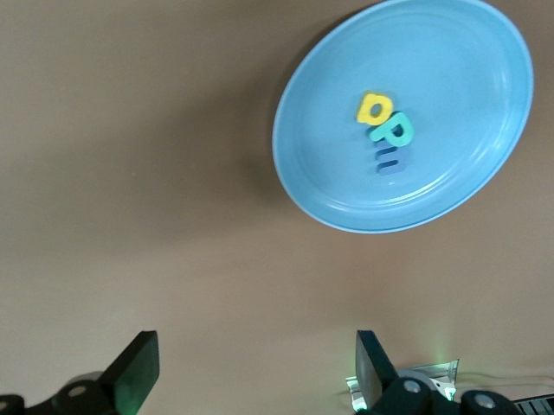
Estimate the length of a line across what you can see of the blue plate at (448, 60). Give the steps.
Physical size ≈ 19.1 cm
Edge pixels: (276, 116), (527, 116)
Size in pixels = 527 - 276 = 251 px
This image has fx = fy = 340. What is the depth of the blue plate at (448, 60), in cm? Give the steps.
Depth = focal length * physical size / size in pixels = 340 * 19.1 / 251 = 25.9 cm
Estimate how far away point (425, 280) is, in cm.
41.0
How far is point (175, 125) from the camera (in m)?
0.262
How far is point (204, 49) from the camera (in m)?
0.230
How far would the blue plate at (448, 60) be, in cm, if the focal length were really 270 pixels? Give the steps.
Depth = focal length * physical size / size in pixels = 270 * 19.1 / 251 = 20.5 cm
